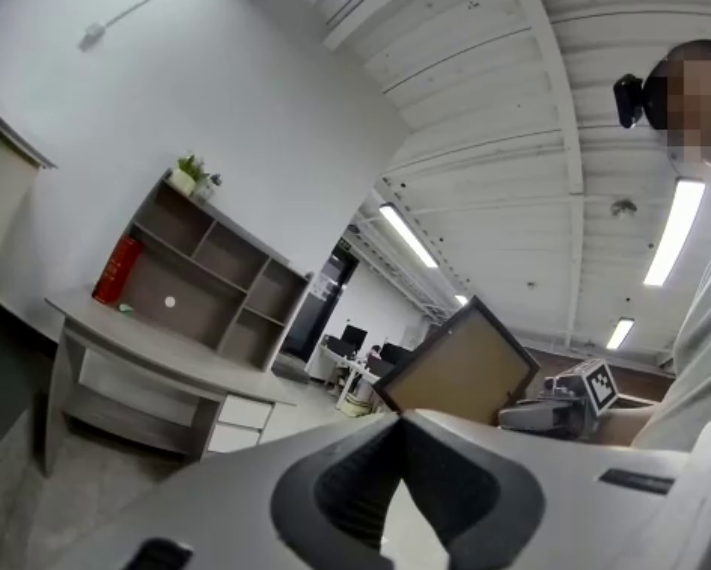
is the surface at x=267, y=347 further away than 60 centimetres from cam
Yes
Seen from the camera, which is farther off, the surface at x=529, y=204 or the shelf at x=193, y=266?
The surface at x=529, y=204
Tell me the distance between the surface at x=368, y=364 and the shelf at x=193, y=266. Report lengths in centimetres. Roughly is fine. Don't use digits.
Two hundred seventy-two centimetres
